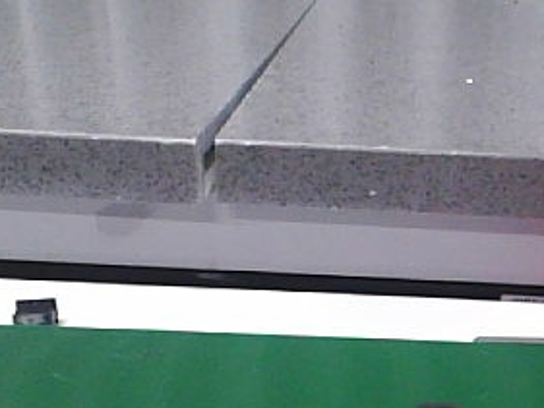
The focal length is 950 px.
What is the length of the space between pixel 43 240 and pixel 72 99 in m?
0.088

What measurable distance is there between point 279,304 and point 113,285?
10.2cm

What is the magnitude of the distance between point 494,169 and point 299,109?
136mm

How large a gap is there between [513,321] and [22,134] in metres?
0.292

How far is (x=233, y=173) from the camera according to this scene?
0.539 meters

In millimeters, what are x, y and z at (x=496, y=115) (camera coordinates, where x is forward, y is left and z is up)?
(581, -139, 56)

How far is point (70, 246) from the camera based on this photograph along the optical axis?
593 mm

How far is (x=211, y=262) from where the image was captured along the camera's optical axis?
0.584m

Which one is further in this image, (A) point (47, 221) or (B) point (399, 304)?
(A) point (47, 221)

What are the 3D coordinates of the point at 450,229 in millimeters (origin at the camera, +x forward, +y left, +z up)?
(547, -103, -15)

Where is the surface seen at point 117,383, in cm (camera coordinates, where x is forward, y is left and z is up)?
(36.0, 5.6, -6.6)

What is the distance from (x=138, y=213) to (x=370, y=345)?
0.233m

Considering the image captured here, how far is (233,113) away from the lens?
1.908ft

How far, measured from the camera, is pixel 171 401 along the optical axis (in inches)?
13.72

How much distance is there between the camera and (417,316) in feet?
1.765

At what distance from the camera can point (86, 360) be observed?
375 millimetres

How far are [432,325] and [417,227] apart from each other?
5.9 centimetres

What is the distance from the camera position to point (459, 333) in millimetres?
518

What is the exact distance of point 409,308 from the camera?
54.8 cm
